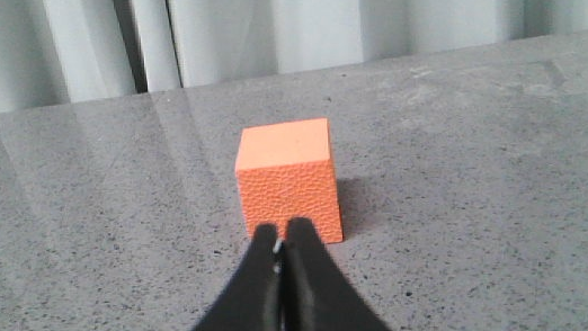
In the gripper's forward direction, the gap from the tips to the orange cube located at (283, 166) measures 0.198 m.
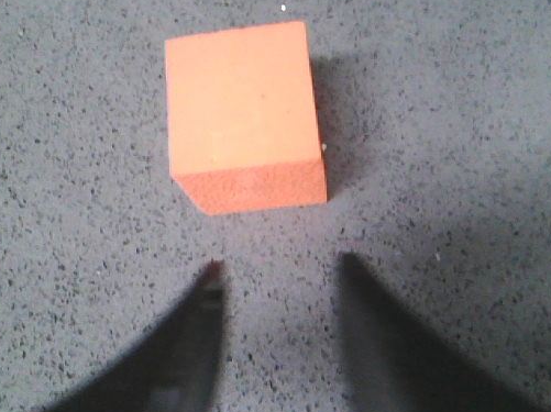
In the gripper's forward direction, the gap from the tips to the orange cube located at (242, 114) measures 0.106 m.
